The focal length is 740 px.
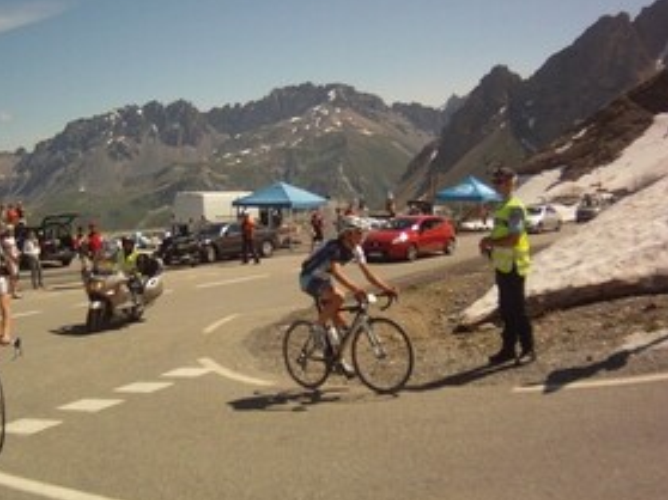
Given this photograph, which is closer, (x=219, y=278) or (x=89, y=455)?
(x=89, y=455)

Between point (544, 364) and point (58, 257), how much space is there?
33390 mm

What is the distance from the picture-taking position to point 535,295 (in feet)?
39.0

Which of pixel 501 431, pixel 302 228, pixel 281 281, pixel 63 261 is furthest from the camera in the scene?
pixel 302 228

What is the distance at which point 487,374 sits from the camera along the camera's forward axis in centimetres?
886

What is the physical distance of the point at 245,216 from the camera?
32208 mm

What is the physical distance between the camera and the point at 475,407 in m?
7.44

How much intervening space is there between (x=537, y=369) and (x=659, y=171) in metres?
62.4

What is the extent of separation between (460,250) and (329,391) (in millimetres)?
27575

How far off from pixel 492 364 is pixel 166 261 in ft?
90.0

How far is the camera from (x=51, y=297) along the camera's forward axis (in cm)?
2240

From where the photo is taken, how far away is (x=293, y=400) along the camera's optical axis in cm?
860

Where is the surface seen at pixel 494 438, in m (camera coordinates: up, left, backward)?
(-1.64, -1.36, -6.35)

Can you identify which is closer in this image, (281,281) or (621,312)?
(621,312)

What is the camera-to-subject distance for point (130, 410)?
342 inches

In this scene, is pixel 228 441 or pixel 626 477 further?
pixel 228 441

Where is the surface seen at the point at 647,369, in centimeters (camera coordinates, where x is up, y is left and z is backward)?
(-130, -333, -806)

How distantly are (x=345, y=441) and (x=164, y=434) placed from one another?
2.04 m

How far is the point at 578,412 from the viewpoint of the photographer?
6.85 meters

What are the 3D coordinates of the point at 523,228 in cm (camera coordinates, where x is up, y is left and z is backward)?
(24, -223, -898)

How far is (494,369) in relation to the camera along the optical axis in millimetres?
9016

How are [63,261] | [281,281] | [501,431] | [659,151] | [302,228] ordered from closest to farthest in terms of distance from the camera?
[501,431]
[281,281]
[63,261]
[302,228]
[659,151]

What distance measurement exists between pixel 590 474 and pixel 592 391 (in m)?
2.35
